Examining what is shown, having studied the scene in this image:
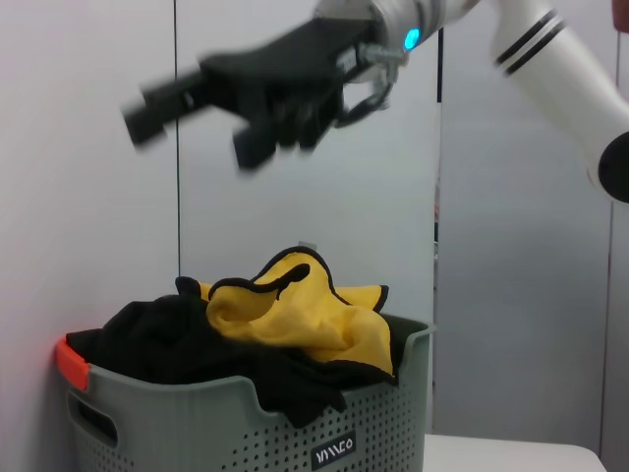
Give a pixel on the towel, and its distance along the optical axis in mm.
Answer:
[294, 314], 609 mm

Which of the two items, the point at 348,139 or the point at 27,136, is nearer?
the point at 27,136

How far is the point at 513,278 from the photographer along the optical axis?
4.895 ft

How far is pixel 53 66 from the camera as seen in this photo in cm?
60.7

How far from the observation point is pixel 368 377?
0.573 metres

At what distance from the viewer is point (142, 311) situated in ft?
2.015

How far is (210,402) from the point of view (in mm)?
473

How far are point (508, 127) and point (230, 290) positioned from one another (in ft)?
3.491

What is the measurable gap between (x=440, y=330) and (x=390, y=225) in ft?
2.255

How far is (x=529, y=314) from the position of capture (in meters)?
1.501

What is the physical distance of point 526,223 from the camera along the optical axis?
4.838ft

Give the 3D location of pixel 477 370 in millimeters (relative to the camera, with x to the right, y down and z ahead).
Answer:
(427, 333, 1523)

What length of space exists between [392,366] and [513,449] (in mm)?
306

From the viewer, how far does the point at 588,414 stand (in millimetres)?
1528

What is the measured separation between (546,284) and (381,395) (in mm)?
1033

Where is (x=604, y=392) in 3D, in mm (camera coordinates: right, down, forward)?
(745, 388, 1518)

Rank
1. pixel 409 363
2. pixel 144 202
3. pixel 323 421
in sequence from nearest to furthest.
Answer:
pixel 323 421, pixel 409 363, pixel 144 202

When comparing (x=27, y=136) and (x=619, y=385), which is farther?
(x=619, y=385)

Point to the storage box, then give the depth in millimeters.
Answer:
(247, 433), 496 millimeters
